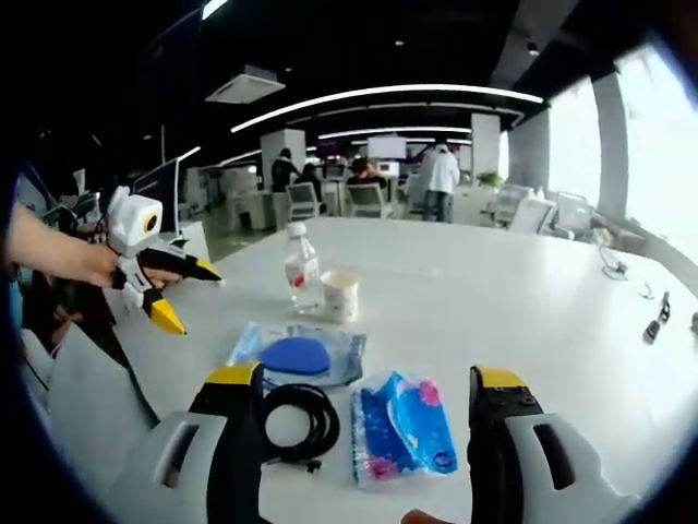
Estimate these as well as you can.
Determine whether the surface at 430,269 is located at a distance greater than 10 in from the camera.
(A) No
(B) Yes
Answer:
B
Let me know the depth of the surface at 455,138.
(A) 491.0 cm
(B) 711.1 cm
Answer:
A
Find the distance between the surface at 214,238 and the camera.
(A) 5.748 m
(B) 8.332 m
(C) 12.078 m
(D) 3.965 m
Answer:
D
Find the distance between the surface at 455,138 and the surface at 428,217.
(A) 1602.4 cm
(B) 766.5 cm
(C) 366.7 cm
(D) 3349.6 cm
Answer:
C
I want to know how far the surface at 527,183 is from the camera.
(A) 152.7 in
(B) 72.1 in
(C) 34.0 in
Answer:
A
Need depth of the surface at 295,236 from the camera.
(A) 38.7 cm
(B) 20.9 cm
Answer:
A
